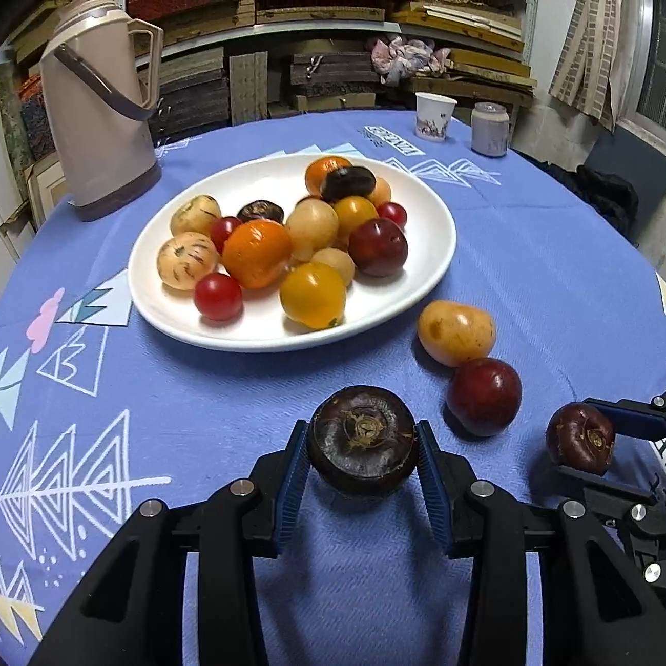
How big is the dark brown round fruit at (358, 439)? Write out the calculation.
Real span ≈ 3.7 cm
Opposite edges: (308, 436), (415, 444)
Span in pixels = √((415 − 308)² + (444 − 436)²) = 107 px
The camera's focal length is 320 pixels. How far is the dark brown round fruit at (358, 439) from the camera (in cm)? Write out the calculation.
Depth = focal length × real span ÷ span in pixels = 320 × 3.7 ÷ 107 = 11.1 cm
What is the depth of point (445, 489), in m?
0.080
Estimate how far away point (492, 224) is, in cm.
29.0
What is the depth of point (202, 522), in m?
0.062
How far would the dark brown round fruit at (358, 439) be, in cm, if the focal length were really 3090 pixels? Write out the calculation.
Depth = focal length × real span ÷ span in pixels = 3090 × 3.7 ÷ 107 = 106.9 cm
